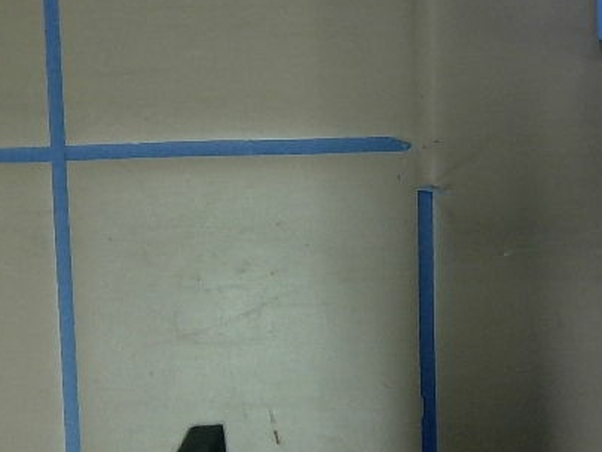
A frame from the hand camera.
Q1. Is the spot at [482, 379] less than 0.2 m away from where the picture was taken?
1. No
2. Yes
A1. 1

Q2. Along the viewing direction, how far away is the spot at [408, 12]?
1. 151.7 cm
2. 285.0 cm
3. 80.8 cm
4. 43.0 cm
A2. 4

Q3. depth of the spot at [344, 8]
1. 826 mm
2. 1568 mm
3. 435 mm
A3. 3

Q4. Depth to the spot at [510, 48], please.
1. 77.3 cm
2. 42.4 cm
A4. 2

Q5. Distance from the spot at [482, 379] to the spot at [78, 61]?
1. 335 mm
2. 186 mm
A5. 1

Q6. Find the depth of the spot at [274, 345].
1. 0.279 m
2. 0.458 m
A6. 2

